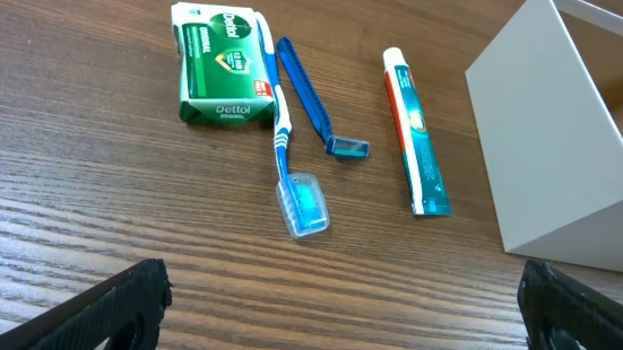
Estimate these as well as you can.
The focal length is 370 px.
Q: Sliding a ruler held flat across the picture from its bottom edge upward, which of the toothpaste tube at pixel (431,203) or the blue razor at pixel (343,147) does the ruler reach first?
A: The toothpaste tube
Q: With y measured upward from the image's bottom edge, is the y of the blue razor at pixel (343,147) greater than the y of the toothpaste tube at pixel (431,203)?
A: Yes
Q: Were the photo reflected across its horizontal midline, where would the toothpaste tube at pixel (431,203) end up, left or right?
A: Right
